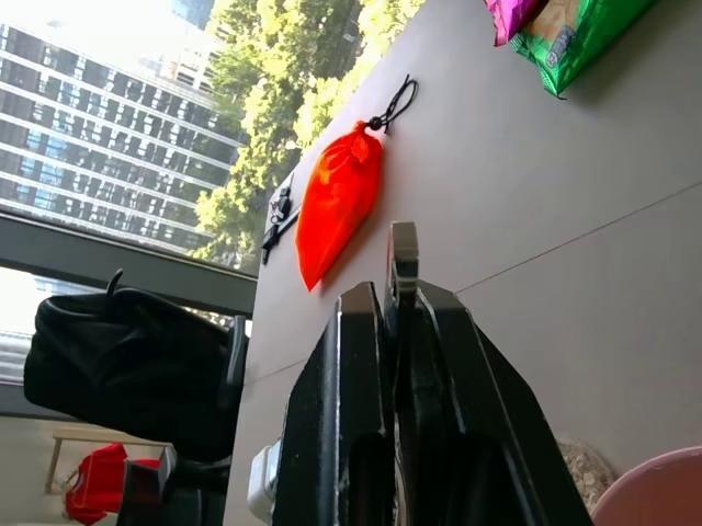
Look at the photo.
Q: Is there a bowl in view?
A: Yes.
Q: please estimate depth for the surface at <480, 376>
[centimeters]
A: ~6.4 centimeters.
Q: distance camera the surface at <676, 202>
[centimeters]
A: ~21.6 centimeters.
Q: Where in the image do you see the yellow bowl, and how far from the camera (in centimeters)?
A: I can't find the yellow bowl in this picture.
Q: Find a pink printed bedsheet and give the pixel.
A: There isn't a pink printed bedsheet in this view.
